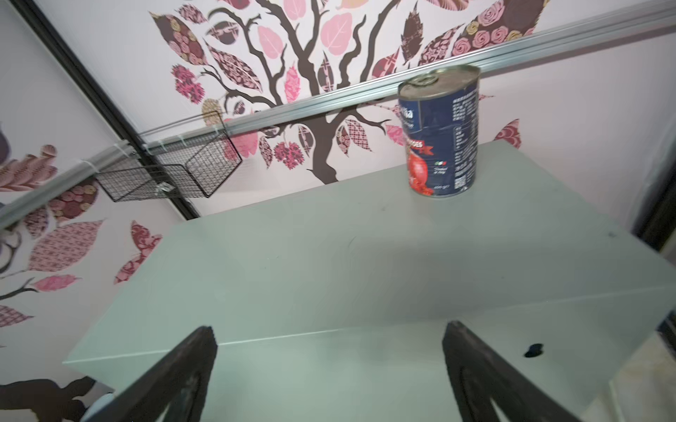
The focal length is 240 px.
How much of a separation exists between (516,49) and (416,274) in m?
0.373

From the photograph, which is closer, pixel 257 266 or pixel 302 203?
pixel 257 266

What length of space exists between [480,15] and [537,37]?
0.280 feet

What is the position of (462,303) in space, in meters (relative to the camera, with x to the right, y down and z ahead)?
(0.100, 0.071, 0.175)

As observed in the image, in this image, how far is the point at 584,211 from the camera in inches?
7.78

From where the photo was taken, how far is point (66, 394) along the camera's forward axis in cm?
58.6

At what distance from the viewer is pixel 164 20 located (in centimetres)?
49.8

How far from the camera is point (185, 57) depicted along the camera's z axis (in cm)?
53.7

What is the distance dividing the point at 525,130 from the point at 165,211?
1015 millimetres

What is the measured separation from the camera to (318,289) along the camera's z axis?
224 mm

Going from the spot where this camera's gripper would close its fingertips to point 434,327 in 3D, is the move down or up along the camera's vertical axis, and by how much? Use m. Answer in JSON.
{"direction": "down", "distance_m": 0.041}

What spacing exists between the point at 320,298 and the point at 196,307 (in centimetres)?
14.1

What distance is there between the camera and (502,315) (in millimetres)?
169

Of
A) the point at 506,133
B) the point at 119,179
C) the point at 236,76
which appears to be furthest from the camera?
the point at 119,179

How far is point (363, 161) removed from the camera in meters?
0.587

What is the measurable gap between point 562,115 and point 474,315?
0.449 m

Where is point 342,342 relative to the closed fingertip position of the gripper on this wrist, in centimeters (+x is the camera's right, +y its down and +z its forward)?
(1.3, 6.1, 10.5)

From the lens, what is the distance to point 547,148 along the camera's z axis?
45.4 cm

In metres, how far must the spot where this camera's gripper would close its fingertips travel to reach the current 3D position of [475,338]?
0.053

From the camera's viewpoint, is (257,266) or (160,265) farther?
(160,265)

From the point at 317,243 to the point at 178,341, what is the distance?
16.0cm

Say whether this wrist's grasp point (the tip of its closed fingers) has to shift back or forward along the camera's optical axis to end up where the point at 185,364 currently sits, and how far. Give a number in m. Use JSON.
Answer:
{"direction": "back", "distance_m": 0.018}

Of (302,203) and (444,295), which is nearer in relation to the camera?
(444,295)

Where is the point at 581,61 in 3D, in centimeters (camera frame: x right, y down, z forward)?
(39.2, -20.0, 36.6)

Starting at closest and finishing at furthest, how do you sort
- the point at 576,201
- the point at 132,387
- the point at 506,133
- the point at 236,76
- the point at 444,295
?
the point at 132,387
the point at 444,295
the point at 576,201
the point at 506,133
the point at 236,76

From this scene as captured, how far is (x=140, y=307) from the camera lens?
281 mm

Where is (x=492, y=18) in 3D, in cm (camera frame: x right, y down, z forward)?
(25.1, -25.9, 36.0)
